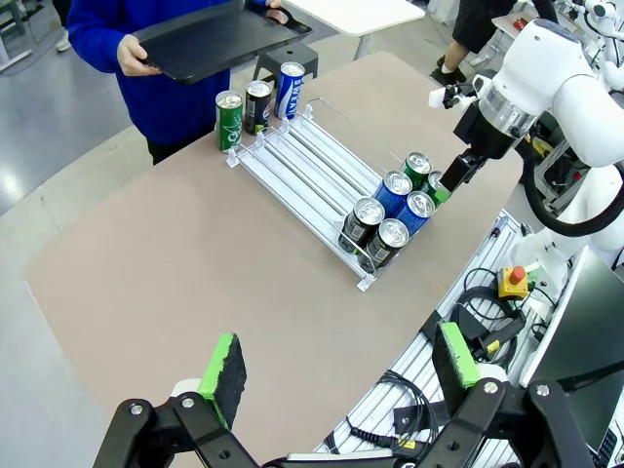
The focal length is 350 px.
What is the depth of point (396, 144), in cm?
83.0
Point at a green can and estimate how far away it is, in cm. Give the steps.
Pixel: (228, 99)
Endpoints: (216, 121), (242, 121)
Size in pixels = 242 - 216 = 26 px
Physical size: about 5.0 cm
Distance from the camera = focal length * physical size / size in pixels = 350 * 5.0 / 26 = 67.3 cm
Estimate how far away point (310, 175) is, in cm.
72.7
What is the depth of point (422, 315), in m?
0.638
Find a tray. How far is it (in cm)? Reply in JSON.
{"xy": [306, 165], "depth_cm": 73.7}
